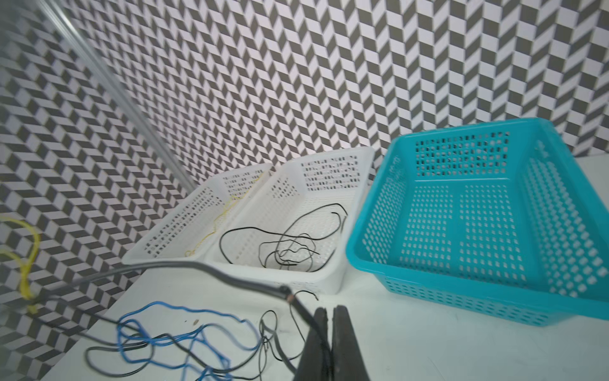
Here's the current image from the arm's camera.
Input: Would you say point (190, 84) lies more than 1000 mm from where the camera is?
Output: No.
Input: Of the two, point (468, 349) and point (272, 50), which one is farther back?
Output: point (272, 50)
Input: Does point (363, 175) fall at a range of less than 900 mm from the camera?
Output: Yes.
Input: Estimate, in the real 3D scene, the distance from point (468, 349) to point (391, 296). [millimeters] Roughly is fine. Digits only.
Output: 109
Input: Give me the depth of point (119, 252). [millimeters] Roughly is fine. Digits only.
Output: 618
Input: Next: point (287, 39) or point (391, 296), which is closer to the camera?
Output: point (391, 296)
